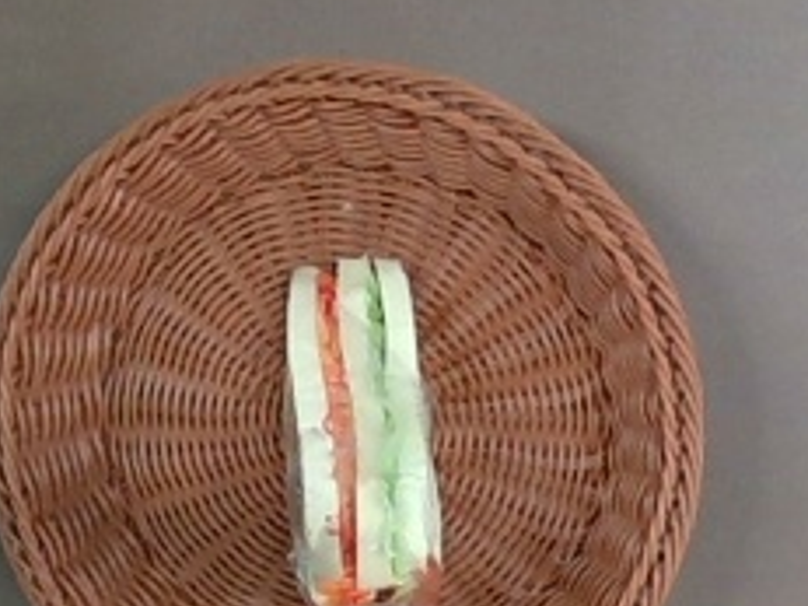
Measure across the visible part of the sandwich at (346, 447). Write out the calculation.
Actual size ≈ 5.2 cm
Endpoints: (290, 451), (430, 442)
Apparent size = sqrt((430 - 290)^2 + (451 - 442)^2) = 140 px
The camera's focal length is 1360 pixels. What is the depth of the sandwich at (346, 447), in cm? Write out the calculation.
Depth = focal length * actual size / apparent size = 1360 * 5.2 / 140 = 50.5 cm
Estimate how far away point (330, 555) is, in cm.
48.6
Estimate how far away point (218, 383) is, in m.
0.583
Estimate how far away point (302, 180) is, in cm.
56.6
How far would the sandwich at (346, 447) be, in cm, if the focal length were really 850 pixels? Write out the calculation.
Depth = focal length * actual size / apparent size = 850 * 5.2 / 140 = 31.6 cm
